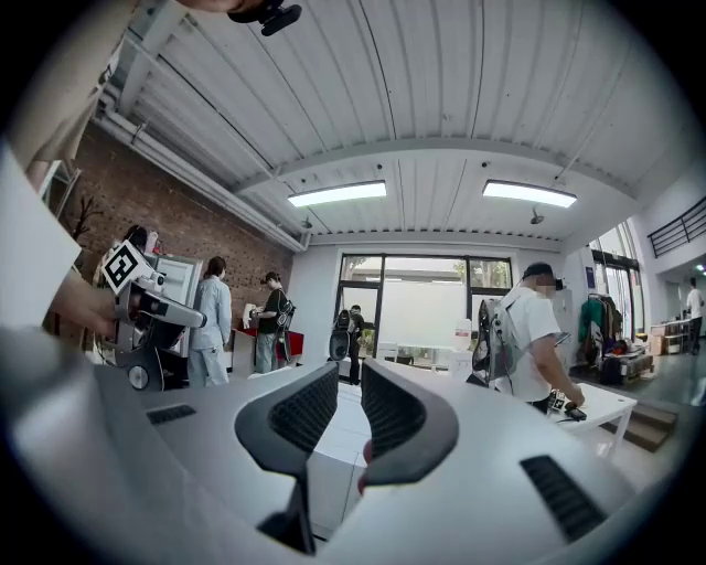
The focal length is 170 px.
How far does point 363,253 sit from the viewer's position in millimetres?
3666

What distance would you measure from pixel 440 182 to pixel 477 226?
4.377 feet

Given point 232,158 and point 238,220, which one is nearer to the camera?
point 232,158

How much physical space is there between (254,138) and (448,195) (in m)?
2.48

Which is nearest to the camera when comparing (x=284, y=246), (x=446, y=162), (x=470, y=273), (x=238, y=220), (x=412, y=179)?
(x=446, y=162)

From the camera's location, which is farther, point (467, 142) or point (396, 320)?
point (396, 320)

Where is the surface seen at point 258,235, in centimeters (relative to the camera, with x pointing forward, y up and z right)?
(286.2, 82.5, -178.6)

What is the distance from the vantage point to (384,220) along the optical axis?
2.83 m

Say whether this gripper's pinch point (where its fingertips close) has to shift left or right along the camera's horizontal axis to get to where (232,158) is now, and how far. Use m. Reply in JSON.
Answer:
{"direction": "left", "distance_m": 1.549}

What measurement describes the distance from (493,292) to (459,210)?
181.2cm

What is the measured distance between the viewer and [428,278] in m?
3.16

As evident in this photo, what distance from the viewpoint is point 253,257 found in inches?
109.66

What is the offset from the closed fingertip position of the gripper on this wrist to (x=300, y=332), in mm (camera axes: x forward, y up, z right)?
(3348, -1115, -1137)

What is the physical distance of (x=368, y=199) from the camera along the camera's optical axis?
7.638 ft

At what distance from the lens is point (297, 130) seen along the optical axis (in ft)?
4.26

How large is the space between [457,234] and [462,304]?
1.32 m

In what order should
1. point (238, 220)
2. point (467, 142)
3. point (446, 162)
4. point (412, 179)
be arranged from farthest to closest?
1. point (238, 220)
2. point (412, 179)
3. point (446, 162)
4. point (467, 142)

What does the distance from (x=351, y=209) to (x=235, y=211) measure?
6.088 ft

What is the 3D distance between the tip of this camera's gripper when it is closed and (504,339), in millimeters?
946

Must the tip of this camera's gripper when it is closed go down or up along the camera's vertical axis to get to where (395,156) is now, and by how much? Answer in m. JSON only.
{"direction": "up", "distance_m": 1.212}

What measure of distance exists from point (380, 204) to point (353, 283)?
1750 mm

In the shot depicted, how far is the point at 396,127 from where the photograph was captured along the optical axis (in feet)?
3.92

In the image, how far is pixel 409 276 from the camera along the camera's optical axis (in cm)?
327.7

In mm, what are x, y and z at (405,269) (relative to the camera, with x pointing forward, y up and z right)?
(3333, 193, 1073)

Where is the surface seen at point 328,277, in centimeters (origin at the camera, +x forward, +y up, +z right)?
(358.3, 3.6, -54.1)

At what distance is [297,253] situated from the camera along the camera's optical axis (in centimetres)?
395.5

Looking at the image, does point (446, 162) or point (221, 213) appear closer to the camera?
point (446, 162)
